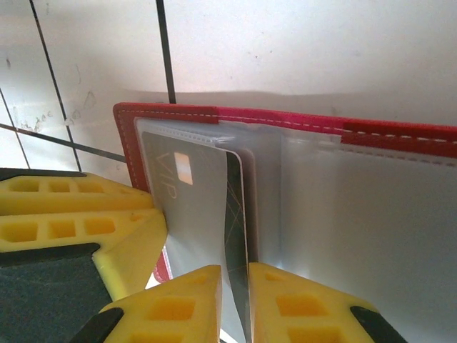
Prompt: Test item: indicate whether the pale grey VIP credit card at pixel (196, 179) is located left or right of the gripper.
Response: It's left for the pale grey VIP credit card at pixel (196, 179).

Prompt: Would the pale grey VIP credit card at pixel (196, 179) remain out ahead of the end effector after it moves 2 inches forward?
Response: no

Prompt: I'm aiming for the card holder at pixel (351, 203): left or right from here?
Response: The answer is right.

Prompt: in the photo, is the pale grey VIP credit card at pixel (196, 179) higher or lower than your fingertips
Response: In the photo, the pale grey VIP credit card at pixel (196, 179) appears higher than the fingertips.

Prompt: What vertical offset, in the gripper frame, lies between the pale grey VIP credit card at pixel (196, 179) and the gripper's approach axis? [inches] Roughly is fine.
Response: 1 inch up in the tool frame.

